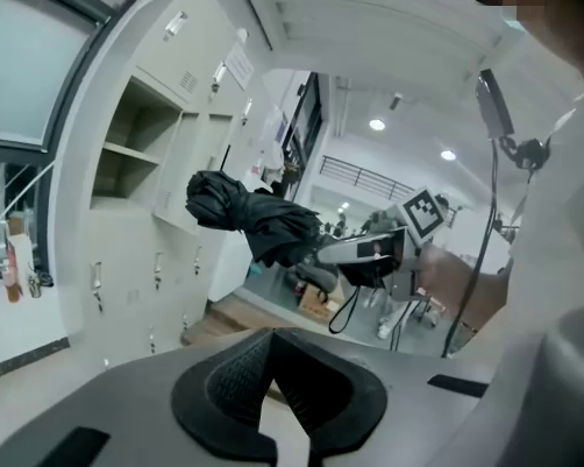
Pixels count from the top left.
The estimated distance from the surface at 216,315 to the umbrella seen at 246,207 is 1.380 m.
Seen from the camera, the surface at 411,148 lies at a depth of 5.143 m.
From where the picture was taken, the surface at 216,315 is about 1.286 m away.
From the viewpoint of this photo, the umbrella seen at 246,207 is 0.244 m away.
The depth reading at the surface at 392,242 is 0.230 m.
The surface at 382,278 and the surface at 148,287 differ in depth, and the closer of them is the surface at 382,278.
